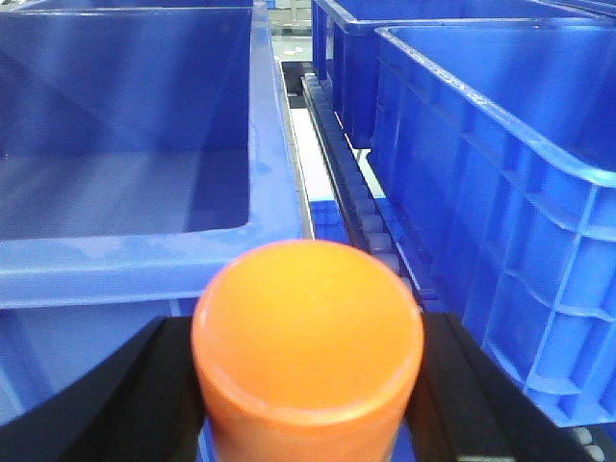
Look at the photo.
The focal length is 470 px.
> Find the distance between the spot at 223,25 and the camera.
0.512 m
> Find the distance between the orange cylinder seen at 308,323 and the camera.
0.091 m
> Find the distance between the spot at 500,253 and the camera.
0.277 m
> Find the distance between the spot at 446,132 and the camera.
0.348 m
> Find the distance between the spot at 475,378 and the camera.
0.085 m
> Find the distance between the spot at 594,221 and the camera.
0.214 m
